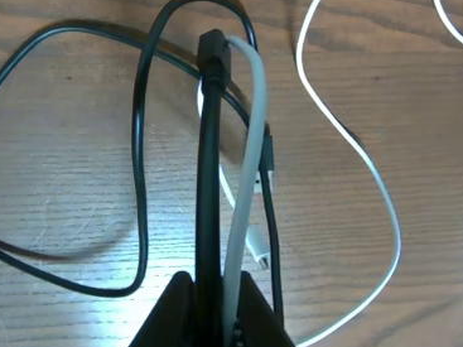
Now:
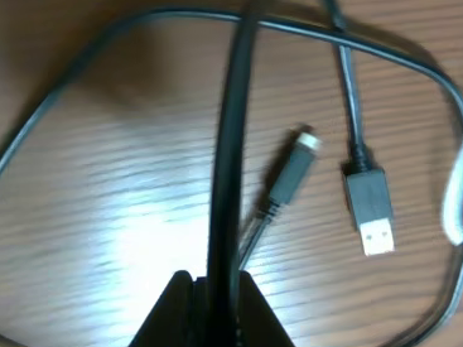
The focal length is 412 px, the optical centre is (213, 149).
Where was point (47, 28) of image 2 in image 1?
[148, 93]
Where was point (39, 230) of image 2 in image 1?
[123, 208]
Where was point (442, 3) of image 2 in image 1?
[371, 99]
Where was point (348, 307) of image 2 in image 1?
[306, 287]
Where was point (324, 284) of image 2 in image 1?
[291, 268]
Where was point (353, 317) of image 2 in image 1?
[310, 295]
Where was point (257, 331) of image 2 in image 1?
on the gripper
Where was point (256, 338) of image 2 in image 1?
on the gripper
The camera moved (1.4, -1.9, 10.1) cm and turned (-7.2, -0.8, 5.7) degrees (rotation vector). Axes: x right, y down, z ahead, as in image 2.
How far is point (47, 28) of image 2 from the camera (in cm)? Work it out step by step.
Same point in image 1: (148, 93)
Lens distortion: small
Corrected for the turn = (148, 93) rotated by (7.2, 0.8, -5.7) degrees = (144, 46)
Parallax in x = 144 − 47 = 97 px
Pixels from centre = 144 − 213 = -69 px
Depth = (focal length × move right − pixels from centre × move ahead) ÷ parallax = (412 × 1.4 − (-69) × 10.1) ÷ 97 = (576.8 − (-696.9)) ÷ 97 = 1273.7 ÷ 97 = 13.1 cm
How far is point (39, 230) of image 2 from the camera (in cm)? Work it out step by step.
Same point in image 1: (123, 208)
Lens distortion: small
Corrected for the turn = (123, 208) rotated by (7.2, 0.8, -5.7) degrees = (134, 164)
Parallax in x = 134 − 39 = 95 px
Pixels from centre = 134 − 213 = -79 px
Depth = (focal length × move right − pixels from centre × move ahead) ÷ parallax = (412 × 1.4 − (-79) × 10.1) ÷ 95 = (576.8 − (-797.9)) ÷ 95 = 1374.7 ÷ 95 = 14.5 cm
